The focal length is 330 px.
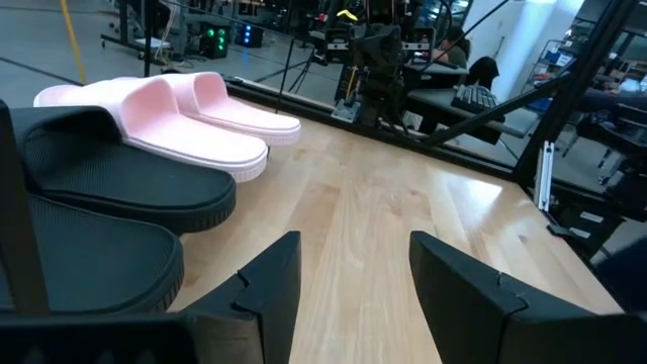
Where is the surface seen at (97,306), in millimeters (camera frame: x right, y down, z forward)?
(-109, 58, 155)

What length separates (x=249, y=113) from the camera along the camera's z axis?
45.1cm

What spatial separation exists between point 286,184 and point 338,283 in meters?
0.19

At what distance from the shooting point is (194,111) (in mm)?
408

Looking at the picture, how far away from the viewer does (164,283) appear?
0.591 feet

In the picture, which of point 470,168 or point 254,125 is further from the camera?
point 470,168

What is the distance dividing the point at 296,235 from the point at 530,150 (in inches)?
30.03

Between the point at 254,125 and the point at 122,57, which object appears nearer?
the point at 254,125

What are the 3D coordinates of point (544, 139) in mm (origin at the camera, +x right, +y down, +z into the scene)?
(463, -97, 688)

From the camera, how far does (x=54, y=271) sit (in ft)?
0.54

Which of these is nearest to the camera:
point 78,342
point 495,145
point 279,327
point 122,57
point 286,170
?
point 78,342

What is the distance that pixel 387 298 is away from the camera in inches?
12.26

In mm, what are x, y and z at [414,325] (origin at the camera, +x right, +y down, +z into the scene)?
(79, 125, 292)

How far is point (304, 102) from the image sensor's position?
793 mm

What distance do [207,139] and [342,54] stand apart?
339 mm

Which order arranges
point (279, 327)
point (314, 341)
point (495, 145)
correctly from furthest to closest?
point (495, 145) > point (314, 341) > point (279, 327)

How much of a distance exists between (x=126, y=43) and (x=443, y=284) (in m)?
4.64

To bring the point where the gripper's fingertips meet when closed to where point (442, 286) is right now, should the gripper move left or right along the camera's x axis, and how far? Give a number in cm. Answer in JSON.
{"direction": "right", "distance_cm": 1.9}

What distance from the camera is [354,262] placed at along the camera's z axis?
0.35 meters

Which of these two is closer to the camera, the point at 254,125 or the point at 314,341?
the point at 314,341

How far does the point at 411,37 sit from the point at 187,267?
0.48 meters

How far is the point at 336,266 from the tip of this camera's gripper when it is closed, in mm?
233

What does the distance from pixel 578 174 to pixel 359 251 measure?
729 mm

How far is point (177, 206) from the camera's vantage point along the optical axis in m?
0.23

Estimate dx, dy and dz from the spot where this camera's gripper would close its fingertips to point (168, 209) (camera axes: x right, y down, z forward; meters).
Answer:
(-0.120, -0.002, 0.117)

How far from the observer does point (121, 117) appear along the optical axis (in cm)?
29.5

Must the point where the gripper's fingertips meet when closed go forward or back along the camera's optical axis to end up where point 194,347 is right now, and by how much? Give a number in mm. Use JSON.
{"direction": "back", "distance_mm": 73}
